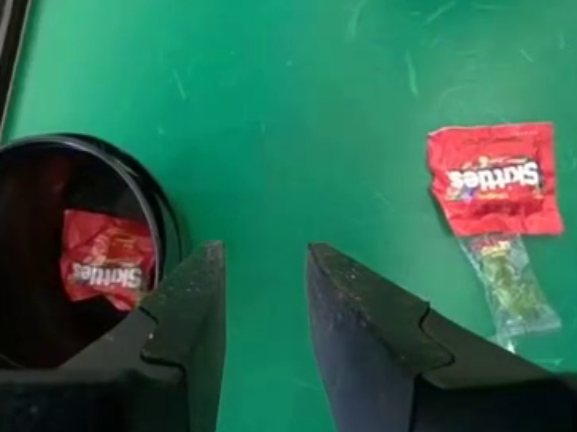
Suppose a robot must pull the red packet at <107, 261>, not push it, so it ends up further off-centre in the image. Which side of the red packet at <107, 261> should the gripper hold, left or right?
left

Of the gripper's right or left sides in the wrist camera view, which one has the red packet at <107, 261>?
left

